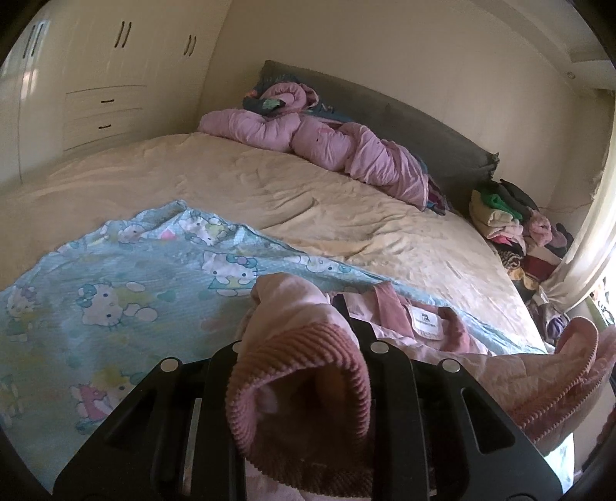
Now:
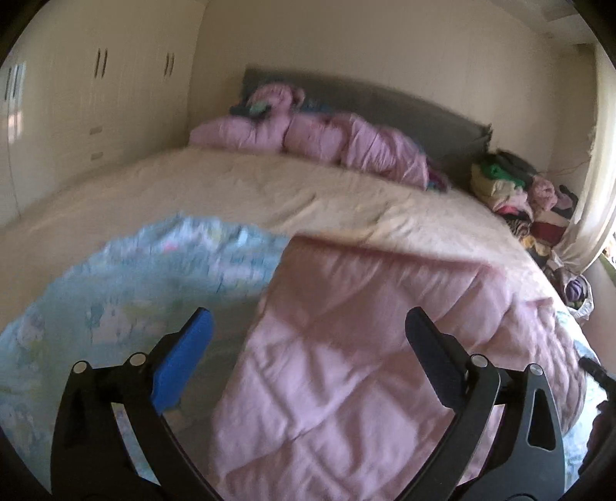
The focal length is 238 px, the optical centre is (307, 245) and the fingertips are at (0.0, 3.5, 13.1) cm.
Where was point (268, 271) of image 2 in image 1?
[261, 272]
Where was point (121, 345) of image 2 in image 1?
[111, 328]
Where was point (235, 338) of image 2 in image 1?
[225, 334]
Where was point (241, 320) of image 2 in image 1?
[230, 317]
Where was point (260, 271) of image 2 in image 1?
[252, 272]
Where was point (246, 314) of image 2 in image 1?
[235, 312]
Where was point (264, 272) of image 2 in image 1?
[257, 273]
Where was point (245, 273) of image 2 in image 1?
[238, 271]
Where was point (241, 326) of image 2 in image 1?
[231, 324]
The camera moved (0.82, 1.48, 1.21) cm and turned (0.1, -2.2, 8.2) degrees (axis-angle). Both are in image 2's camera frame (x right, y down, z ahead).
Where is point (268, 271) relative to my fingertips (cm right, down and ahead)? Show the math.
Match in image 1: (261, 272)
Lens distortion: small
Without the rotation = (261, 272) rotated by (-0.1, 2.2, -8.2) degrees = (275, 278)
Shift in x = 275 - 268 = 7 px, too small to triangulate
Depth by eye ~ 38.8 cm
Right of the camera = (x - centre x) * depth / focal length = (268 - 307) * 38.8 / 238 = -6.4 cm
Down from the camera = (y - centre y) * depth / focal length = (271 - 245) * 38.8 / 238 = 4.2 cm
Offset = (right, down, depth) - fingertips = (-6.4, 4.2, 38.8) - (0.0, 3.5, 13.1) = (-6.4, 0.7, 25.7) cm
Between the fingers? no
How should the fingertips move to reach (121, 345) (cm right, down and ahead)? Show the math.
Match in image 1: (111, 328)
Lens distortion: large, but it mostly cancels out here
Without the rotation = (111, 328) rotated by (-0.1, 2.2, -8.2) degrees = (139, 352)
Shift in x = 139 - 121 = 18 px
Pixels from centre = 139 - 307 = -168 px
Depth = (focal length * move right - pixels from centre * move ahead) / shift = (238 * 0.82 - (-168) * 1.21) / 18 = (195.16 - (-203.28)) / 18 = 398.44 / 18 = 22.1 cm
Right of the camera ~ -24.7 cm
Down from the camera ~ 13.3 cm
Offset = (right, down, depth) - fingertips = (-24.7, 13.3, 22.1) - (0.0, 3.5, 13.1) = (-24.7, 9.8, 9.0) cm
Between the fingers? no
